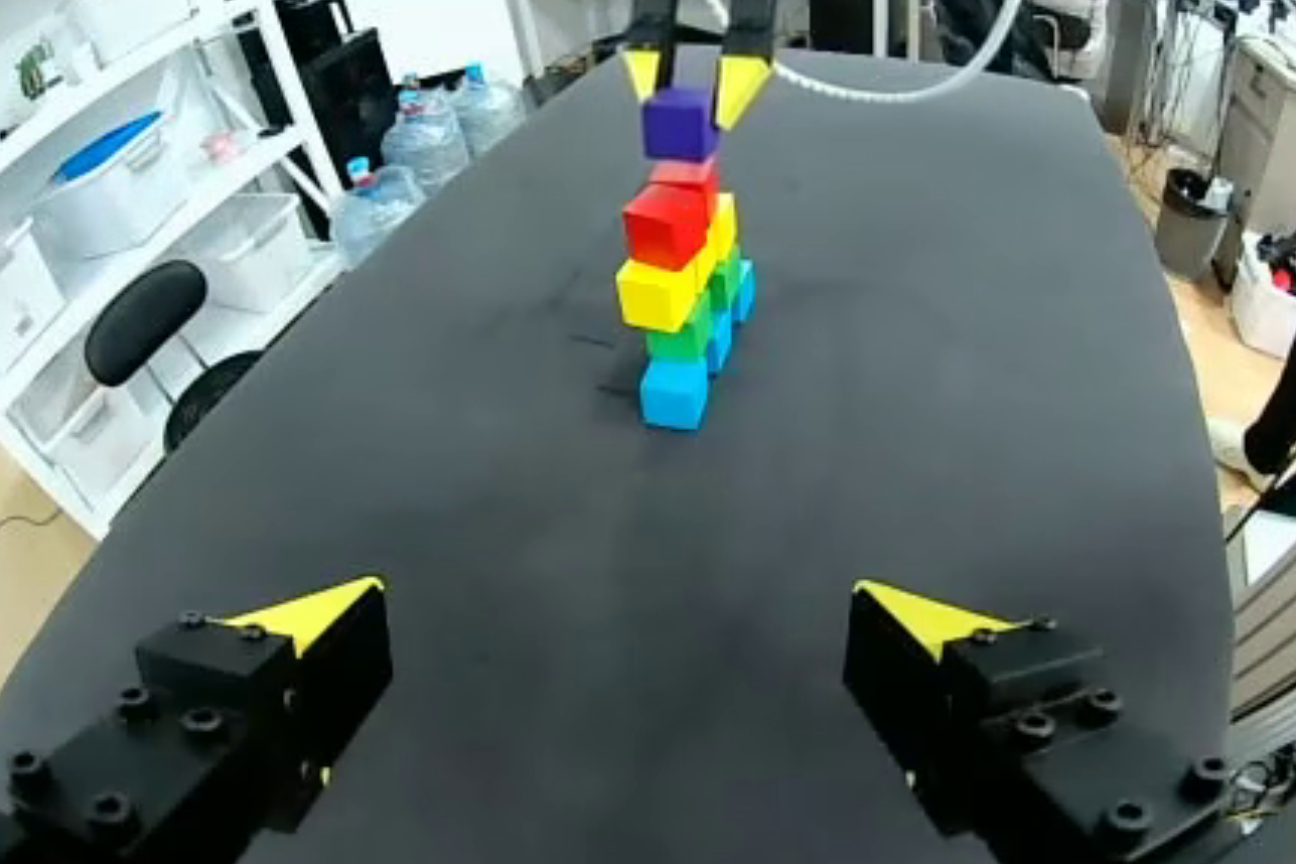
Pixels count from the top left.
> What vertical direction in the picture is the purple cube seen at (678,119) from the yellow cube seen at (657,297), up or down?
Up
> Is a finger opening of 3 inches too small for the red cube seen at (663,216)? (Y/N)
N
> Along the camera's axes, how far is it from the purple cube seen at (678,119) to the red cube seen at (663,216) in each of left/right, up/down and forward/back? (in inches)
Left: 0.3 inches, down: 1.8 inches and forward: 0.6 inches
